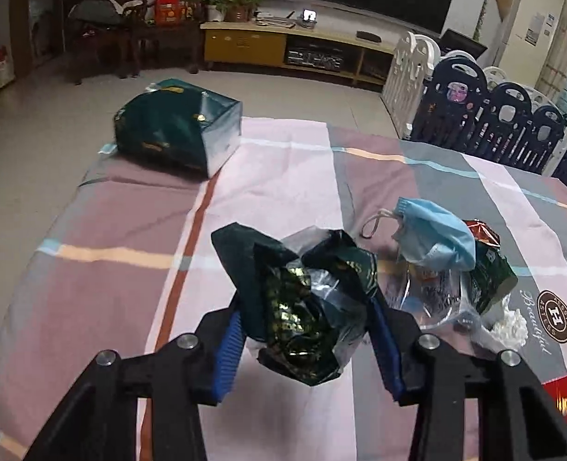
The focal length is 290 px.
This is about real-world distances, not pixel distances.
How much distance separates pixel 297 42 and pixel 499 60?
1810mm

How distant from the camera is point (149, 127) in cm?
30.1

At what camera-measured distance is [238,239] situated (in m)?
0.11

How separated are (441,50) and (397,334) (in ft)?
9.04

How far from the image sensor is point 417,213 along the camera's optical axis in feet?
0.74

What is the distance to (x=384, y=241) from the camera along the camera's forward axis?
0.941 feet

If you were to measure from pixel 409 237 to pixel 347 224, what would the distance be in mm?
76

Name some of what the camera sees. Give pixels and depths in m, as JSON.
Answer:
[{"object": "crumpled dark green foil wrapper", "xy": [304, 303], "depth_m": 0.099}, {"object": "blue face mask", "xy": [434, 236], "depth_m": 0.218}, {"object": "striped tablecloth", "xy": [271, 429], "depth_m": 0.158}, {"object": "dark green box", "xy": [178, 127], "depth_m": 0.292}]

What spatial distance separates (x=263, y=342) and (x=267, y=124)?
38.4 centimetres

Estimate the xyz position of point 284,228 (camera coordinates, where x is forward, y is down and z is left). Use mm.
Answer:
(283, -2, -1)

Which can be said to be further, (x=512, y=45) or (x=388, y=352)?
(x=512, y=45)

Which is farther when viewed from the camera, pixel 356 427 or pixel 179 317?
pixel 179 317

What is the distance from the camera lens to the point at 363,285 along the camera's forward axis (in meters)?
0.10

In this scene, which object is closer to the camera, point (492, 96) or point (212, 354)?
point (212, 354)

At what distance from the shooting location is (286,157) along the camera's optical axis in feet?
1.21

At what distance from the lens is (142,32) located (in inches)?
63.03

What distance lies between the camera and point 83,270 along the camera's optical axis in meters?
0.22

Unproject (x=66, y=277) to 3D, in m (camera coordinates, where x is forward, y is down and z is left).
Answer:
(0.208, 0.046, 0.205)
